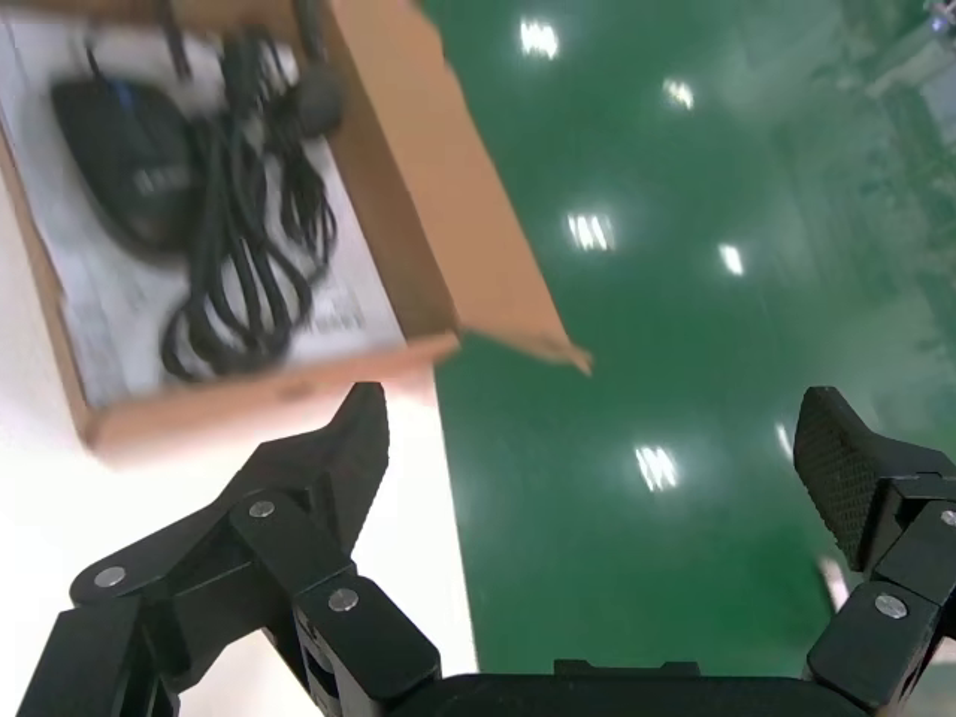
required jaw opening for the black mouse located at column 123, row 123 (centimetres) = 5.7
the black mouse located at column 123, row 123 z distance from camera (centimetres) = 32.7
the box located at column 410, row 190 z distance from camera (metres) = 0.375
